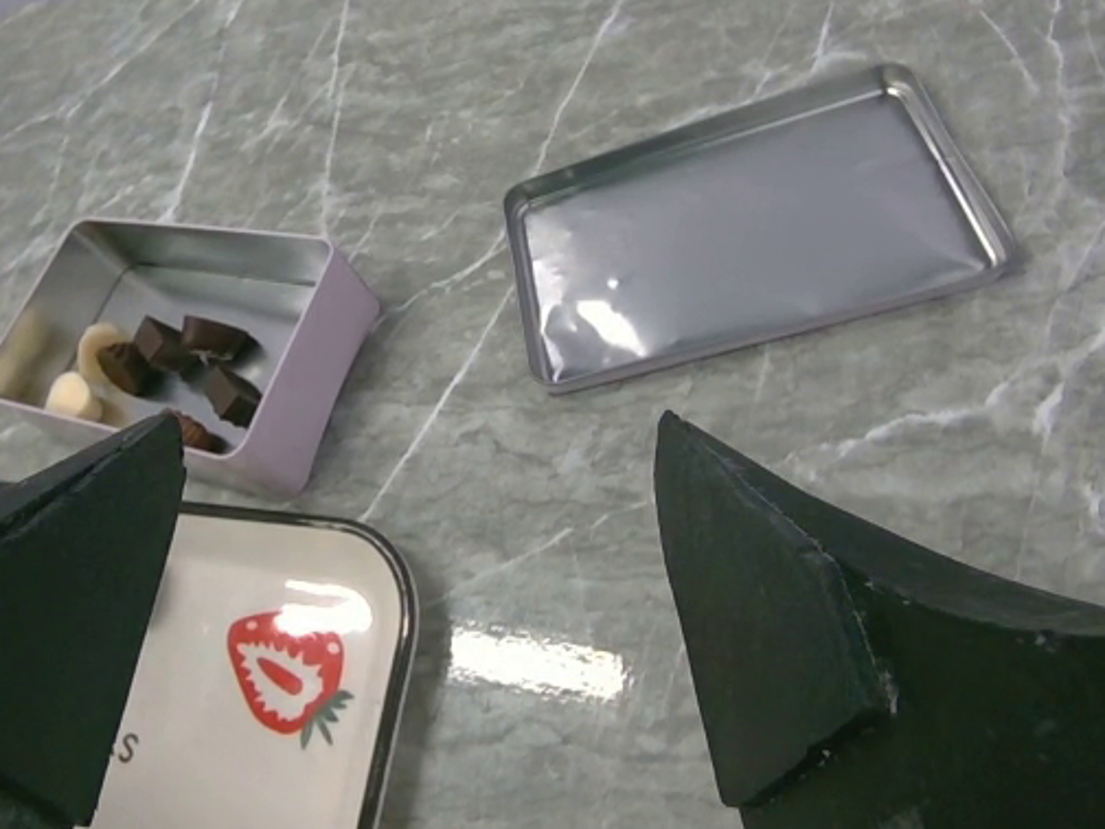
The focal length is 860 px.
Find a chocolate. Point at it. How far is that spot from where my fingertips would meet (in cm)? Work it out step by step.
Where the fingertips would meet: pixel (413, 438), depth ≈ 14.9 cm
Chocolate: pixel (123, 362), depth ≈ 45.5 cm
Forward = object depth − fingertip depth = 45.5 − 14.9 = 30.6 cm
Right of the fingertips ≈ -16.5 cm
Down from the fingertips ≈ -0.2 cm
Distance = √(forward² + right² + down²) = √(30.6² + (-16.5)² + (-0.2)²) = 34.8 cm
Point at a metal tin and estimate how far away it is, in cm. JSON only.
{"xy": [283, 286], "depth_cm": 46.5}
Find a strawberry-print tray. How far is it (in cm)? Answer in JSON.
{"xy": [255, 746], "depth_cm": 33.9}
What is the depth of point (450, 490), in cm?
36.9
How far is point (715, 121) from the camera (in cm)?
40.9
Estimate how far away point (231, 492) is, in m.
0.41
